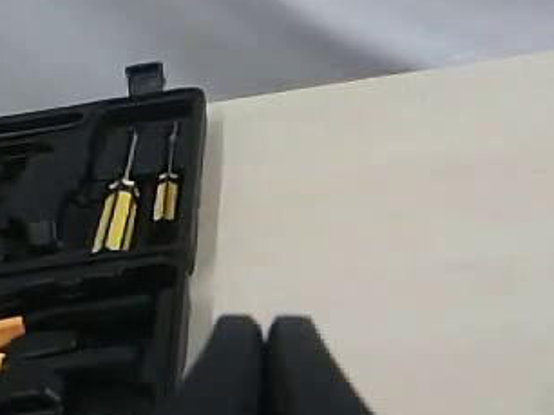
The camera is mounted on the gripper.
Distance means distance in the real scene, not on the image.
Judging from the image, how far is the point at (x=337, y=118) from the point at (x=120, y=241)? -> ~207 mm
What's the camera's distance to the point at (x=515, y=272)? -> ~468 mm
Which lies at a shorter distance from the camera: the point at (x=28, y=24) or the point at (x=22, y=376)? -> the point at (x=22, y=376)
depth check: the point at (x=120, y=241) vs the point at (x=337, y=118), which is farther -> the point at (x=337, y=118)
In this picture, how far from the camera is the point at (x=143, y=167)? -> ~600 mm
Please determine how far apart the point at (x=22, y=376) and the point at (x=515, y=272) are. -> ~250 mm
